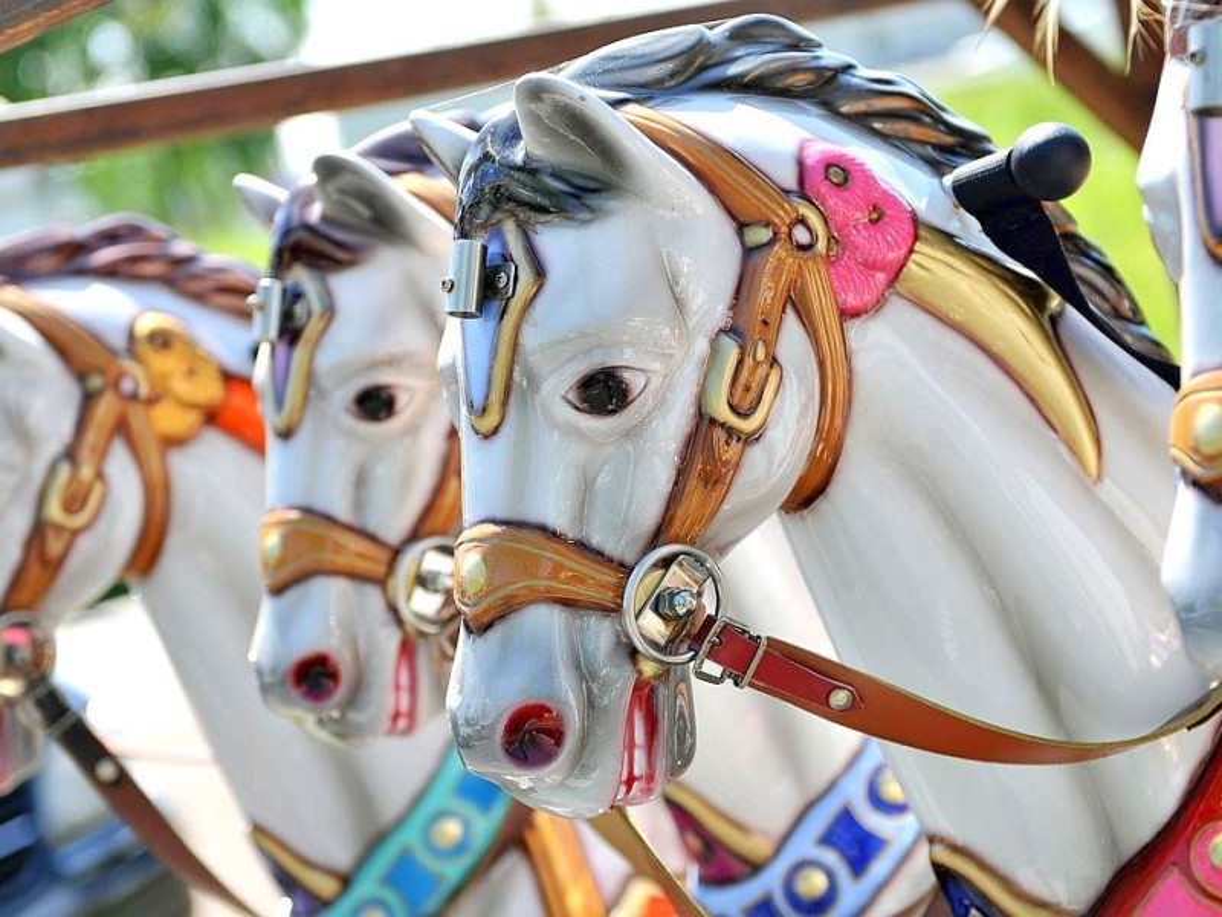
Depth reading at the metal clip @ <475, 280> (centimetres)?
The metal clip @ <475, 280> sits about 125 cm away.

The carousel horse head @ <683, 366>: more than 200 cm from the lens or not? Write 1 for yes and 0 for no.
0

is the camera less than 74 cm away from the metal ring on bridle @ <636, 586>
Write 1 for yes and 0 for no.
0

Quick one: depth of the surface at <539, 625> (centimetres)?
Estimated at 124 cm.

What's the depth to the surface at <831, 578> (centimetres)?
Roughly 132 cm from the viewpoint.

